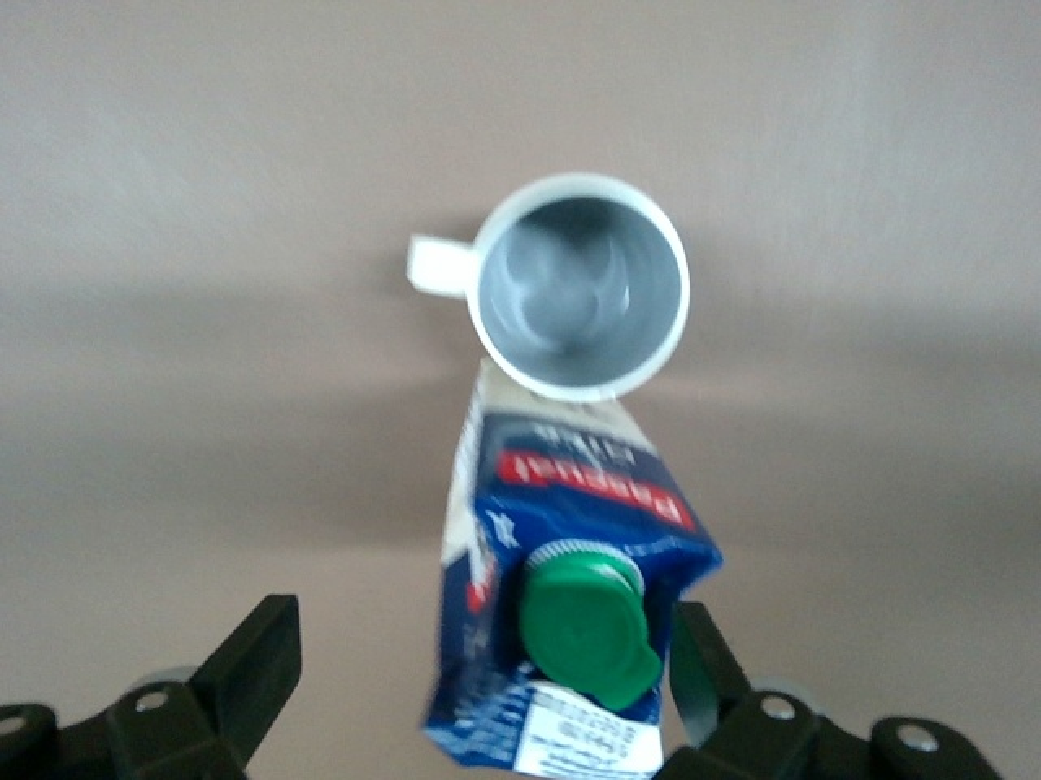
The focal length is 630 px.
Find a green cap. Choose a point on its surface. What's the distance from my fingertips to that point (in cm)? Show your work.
Where the fingertips would meet: pixel (486, 635), depth ≈ 16.4 cm
Green cap: pixel (583, 621), depth ≈ 15.6 cm
Forward = object depth - fingertip depth = 15.6 - 16.4 = -0.8 cm
Right of the fingertips ≈ 2.5 cm
Down from the fingertips ≈ -0.7 cm
Total distance = √(forward² + right² + down²) = √((-0.8)² + 2.5² + (-0.7)²) = 2.7 cm
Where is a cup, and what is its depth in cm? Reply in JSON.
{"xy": [573, 277], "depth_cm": 31.9}
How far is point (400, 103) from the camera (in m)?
0.303
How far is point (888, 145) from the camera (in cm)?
31.3
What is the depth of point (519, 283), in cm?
31.8
